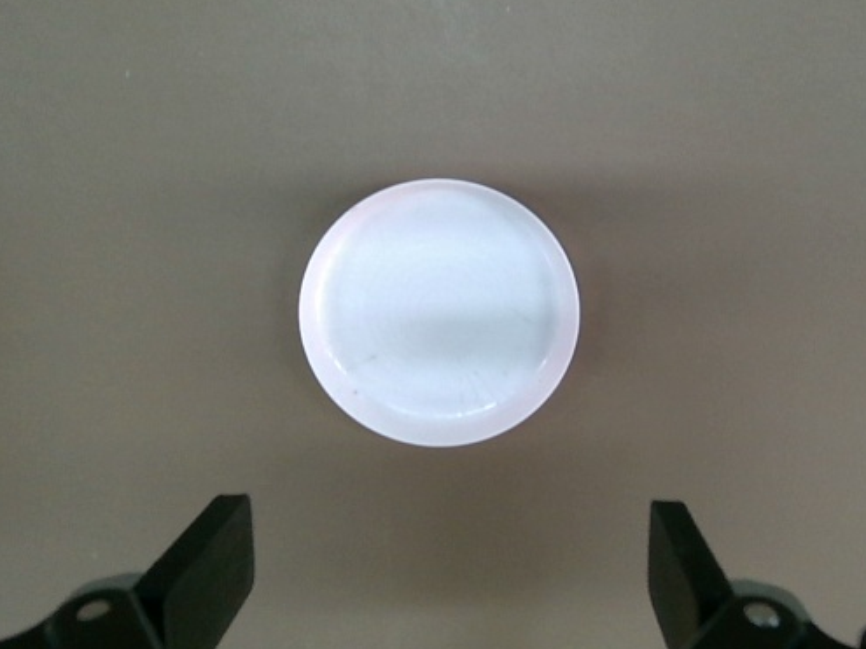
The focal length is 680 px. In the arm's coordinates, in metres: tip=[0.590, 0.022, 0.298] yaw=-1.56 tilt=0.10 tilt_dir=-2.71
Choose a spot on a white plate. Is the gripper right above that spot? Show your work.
White plate: pixel (439, 294)
Going straight down, the gripper lands at: (461, 267)
Error right in the picture ~ -0.015 m
Error up in the picture ~ -0.019 m
Picture right, in the arm's axes = (cos(yaw), sin(yaw)) = (cos(-1.56), sin(-1.56)) = (0.011, -1.000)
Picture up, in the arm's axes = (-sin(yaw), cos(yaw)) = (1.000, 0.011)
Move = error right * picture right + error up * picture up = -0.015 * (0.011, -1.000) + (-0.019) * (1.000, 0.011) = (-0.019, 0.015) m
Goal = tip + move = (0.590, 0.022) + (-0.019, 0.015) = (0.571, 0.037) m
Length of the move = sqrt((-0.019)**2 + 0.015**2) = 0.024 m
Lined up (within 0.02 m)? 0.024 >= 0.02, so no
